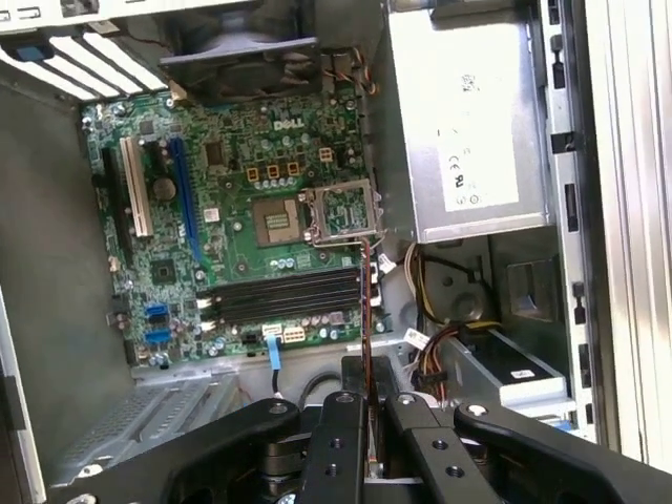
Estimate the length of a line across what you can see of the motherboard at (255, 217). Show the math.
Real size ≈ 24.8 cm
Opposite edges: (105, 237), (376, 202)
Size in pixels = √((376 − 105)² + (237 − 202)²) = 273 px
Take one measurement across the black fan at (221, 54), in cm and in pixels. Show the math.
Real size ≈ 8.7 cm
Opposite edges: (159, 62), (316, 43)
Size in pixels = √((316 − 159)² + (62 − 43)²) = 158 px
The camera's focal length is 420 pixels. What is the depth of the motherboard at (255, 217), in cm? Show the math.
Depth = focal length × real size ÷ size in pixels = 420 × 24.8 ÷ 273 = 38.2 cm
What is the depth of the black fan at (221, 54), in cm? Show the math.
Depth = focal length × real size ÷ size in pixels = 420 × 8.7 ÷ 158 = 23.1 cm
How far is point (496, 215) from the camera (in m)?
0.24
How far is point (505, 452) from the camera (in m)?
0.10
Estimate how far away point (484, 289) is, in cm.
39.7
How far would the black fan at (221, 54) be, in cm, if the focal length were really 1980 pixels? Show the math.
Depth = focal length × real size ÷ size in pixels = 1980 × 8.7 ÷ 158 = 109.0 cm
